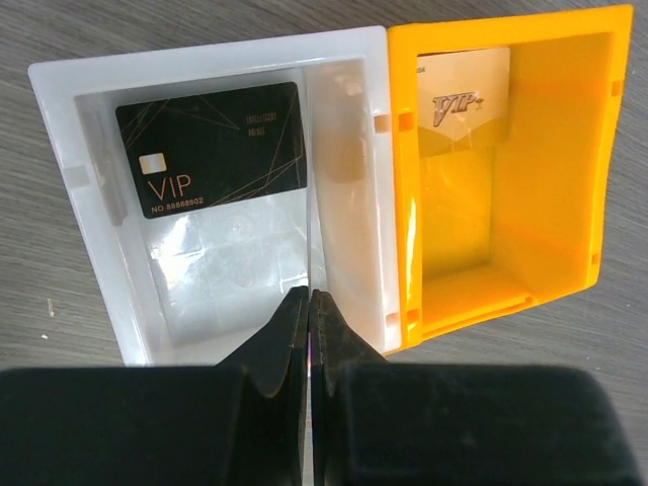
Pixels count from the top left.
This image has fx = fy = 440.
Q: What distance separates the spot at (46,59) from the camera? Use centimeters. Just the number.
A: 19.2
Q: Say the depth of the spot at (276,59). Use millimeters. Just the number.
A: 153
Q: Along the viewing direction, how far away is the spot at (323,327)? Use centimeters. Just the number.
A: 10.4
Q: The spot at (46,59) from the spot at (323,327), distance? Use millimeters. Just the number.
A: 184
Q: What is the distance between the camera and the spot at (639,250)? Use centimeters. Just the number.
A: 37.0
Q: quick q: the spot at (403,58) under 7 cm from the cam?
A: No
